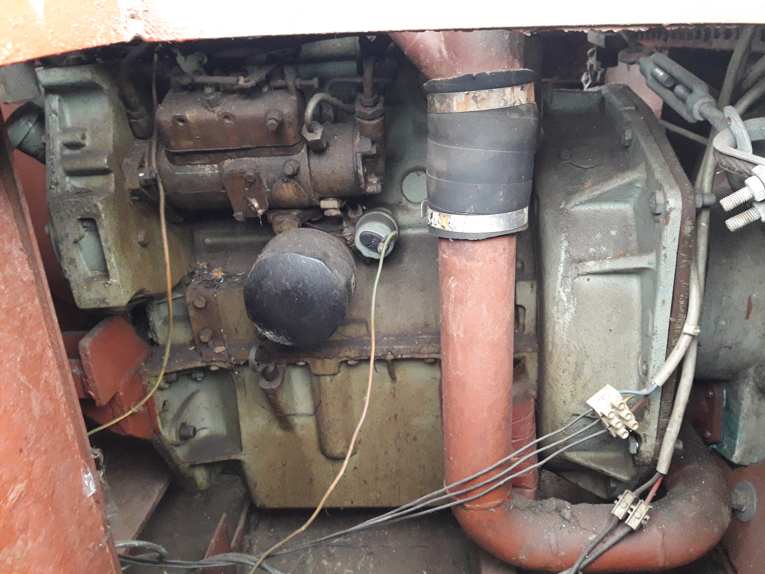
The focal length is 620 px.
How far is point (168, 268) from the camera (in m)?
0.578
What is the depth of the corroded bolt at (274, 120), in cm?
54.0
